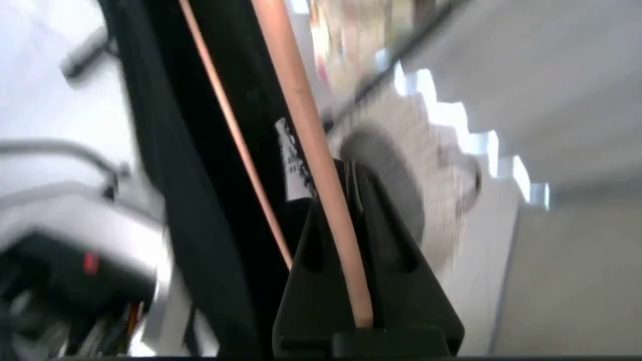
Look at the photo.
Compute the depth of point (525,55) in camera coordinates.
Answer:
Looks like 105.3cm.
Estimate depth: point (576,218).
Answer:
Looks like 128.1cm.
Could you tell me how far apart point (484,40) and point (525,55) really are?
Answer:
Roughly 14.1cm in a straight line.
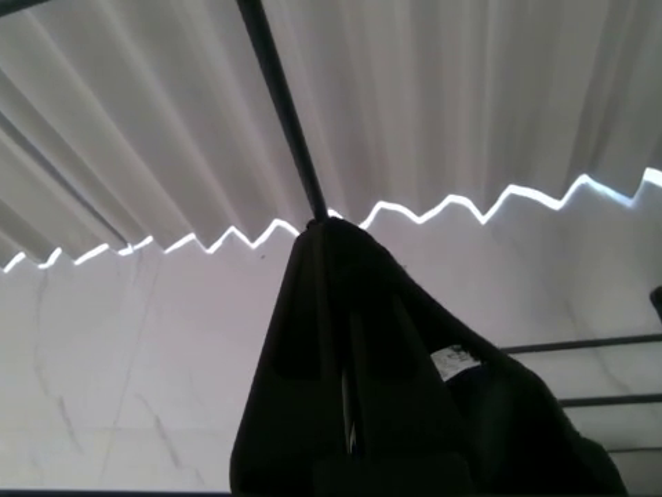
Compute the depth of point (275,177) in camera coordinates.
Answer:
Looks like 135.8cm.
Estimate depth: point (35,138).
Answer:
Looks like 117.1cm.
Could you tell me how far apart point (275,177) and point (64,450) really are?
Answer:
Roughly 103.1cm in a straight line.
